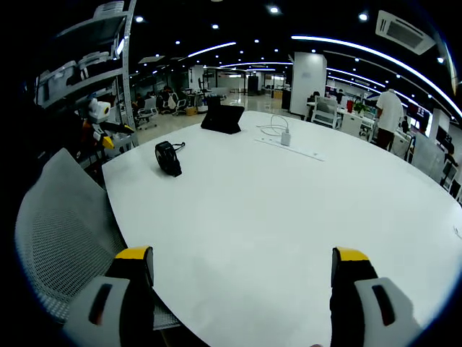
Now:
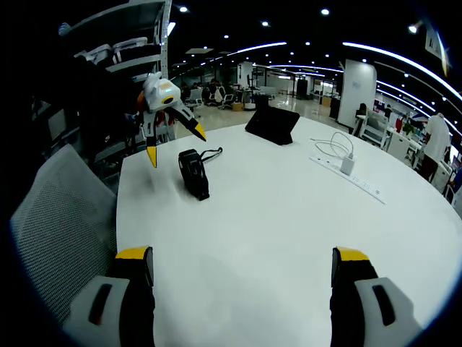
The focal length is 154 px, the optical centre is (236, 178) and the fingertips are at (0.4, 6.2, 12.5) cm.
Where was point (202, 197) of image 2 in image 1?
[176, 174]
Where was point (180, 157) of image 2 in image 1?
[156, 148]
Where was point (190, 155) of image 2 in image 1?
[164, 144]
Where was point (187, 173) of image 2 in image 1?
[164, 158]
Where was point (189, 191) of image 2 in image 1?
[166, 172]
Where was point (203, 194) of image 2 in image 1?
[177, 171]
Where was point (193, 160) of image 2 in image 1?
[168, 147]
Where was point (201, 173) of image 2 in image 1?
[174, 157]
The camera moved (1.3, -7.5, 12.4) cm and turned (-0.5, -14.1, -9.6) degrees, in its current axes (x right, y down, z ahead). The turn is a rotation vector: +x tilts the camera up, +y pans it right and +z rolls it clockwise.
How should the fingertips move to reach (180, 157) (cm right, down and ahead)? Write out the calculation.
Match in image 1: (156, 148)
Lens distortion: too large to triangulate
Depth ≈ 31.8 cm
Right of the camera ≈ -12.4 cm
Down from the camera ≈ -4.4 cm
Offset = (right, down, depth) - fingertips = (-12.4, -4.4, 31.8) - (0.4, 6.2, 12.5) = (-12.8, -10.6, 19.3) cm
If I closed now, would that point be between the fingertips? no
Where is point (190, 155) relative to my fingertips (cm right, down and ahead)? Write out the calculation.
Match in image 1: (164, 144)
Lens distortion: too large to triangulate
Depth ≈ 30.8 cm
Right of the camera ≈ -9.6 cm
Down from the camera ≈ -4.8 cm
Offset = (right, down, depth) - fingertips = (-9.6, -4.8, 30.8) - (0.4, 6.2, 12.5) = (-10.0, -11.0, 18.3) cm
If I closed now, would that point be between the fingertips? no
